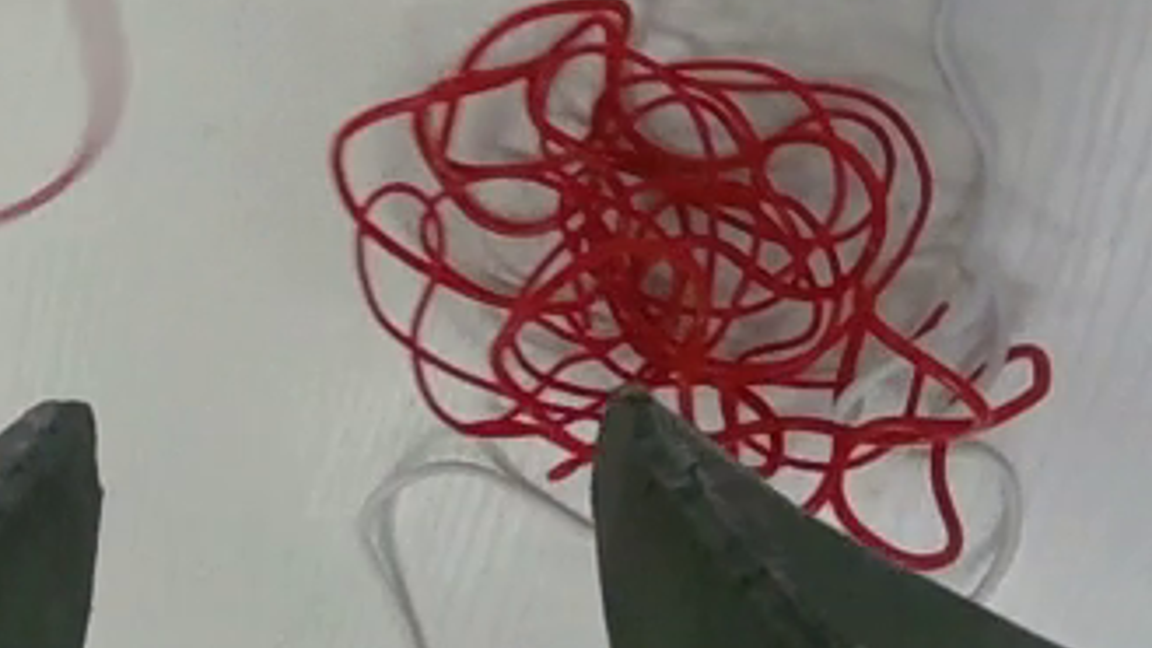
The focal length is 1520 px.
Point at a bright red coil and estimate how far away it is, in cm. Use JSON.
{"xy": [667, 204], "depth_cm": 29.9}
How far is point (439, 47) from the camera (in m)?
0.307
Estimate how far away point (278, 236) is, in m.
0.327
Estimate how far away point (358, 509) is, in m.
0.334
